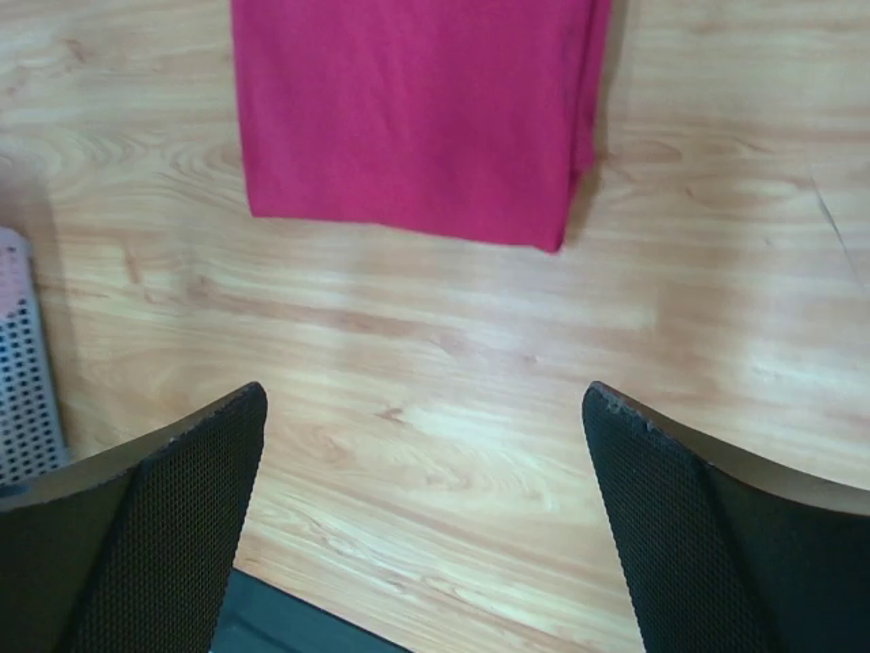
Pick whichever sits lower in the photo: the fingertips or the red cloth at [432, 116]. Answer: the fingertips
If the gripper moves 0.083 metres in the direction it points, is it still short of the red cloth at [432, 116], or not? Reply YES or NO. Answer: YES
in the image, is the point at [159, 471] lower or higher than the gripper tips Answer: lower
